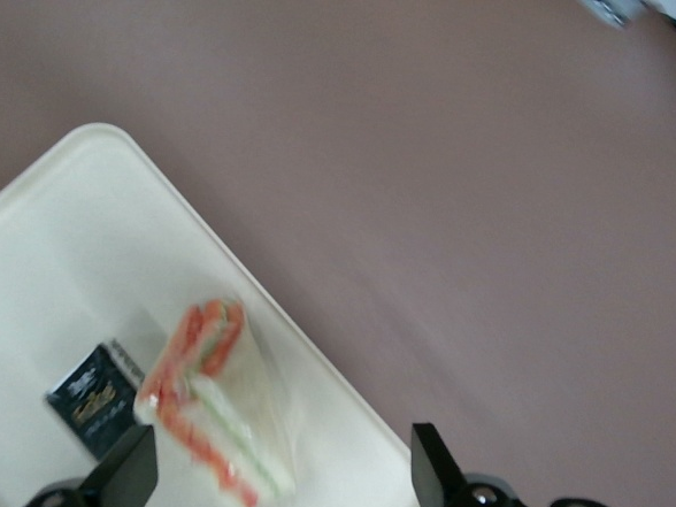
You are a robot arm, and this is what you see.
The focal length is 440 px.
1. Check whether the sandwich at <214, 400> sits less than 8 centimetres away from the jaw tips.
nope
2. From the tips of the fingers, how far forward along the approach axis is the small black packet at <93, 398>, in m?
0.140 metres
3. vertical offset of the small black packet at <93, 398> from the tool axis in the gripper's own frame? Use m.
0.048 metres down
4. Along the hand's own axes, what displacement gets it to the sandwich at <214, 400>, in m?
0.057 metres to the left, 0.045 metres down, 0.131 metres forward
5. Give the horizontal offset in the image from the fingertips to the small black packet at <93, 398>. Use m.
0.142 metres to the left
